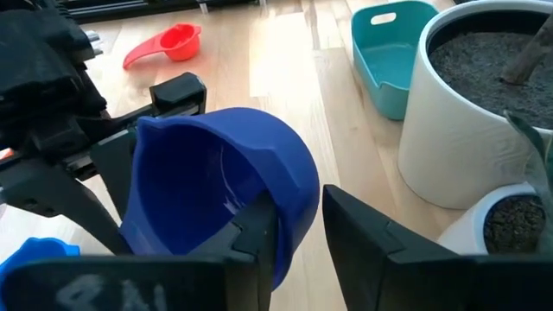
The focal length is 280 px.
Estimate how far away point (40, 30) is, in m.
0.133
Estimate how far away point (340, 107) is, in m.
0.355
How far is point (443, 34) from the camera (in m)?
0.219
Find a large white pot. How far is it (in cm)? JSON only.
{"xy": [471, 122], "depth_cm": 17.1}
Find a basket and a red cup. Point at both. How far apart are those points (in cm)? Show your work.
Basket: at (389, 55), depth ≈ 40.0 cm
Red cup: at (166, 45), depth ≈ 43.6 cm
Gap in the image plane ≈ 33.4 cm
Depth gap = 43.6 - 40.0 = 3.6 cm
Distance = √(gap in the image plane² + depth gap²) = √(33.4² + 3.6²) = 33.6 cm
